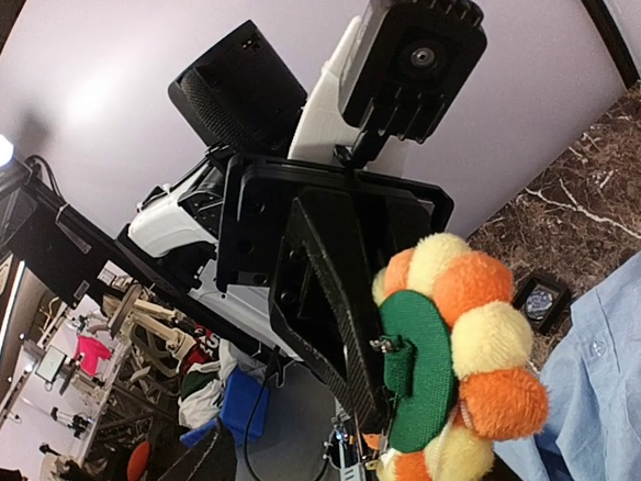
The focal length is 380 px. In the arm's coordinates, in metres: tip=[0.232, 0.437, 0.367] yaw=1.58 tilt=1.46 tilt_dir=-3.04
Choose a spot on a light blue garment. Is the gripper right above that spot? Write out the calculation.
Light blue garment: at (618, 451)
Spot straight below the gripper: below the picture
Gap right in the picture: about 0.062 m
Gap up in the picture: about 0.029 m
Picture right, in the arm's axes = (cos(yaw), sin(yaw)) = (cos(1.58), sin(1.58)) = (-0.009, 1.000)
Picture up, in the arm's axes = (-sin(yaw), cos(yaw)) = (-1.000, -0.009)
Move = gap right * picture right + gap up * picture up = 0.062 * (-0.009, 1.000) + 0.029 * (-1.000, -0.009) = (-0.030, 0.062) m
Goal = tip + move = (0.232, 0.437) + (-0.030, 0.062) = (0.202, 0.499) m
Distance to move = sqrt((-0.030)^2 + 0.062^2) = 0.069 m
Lined up (within 0.02 m)? 0.069 >= 0.02, so no
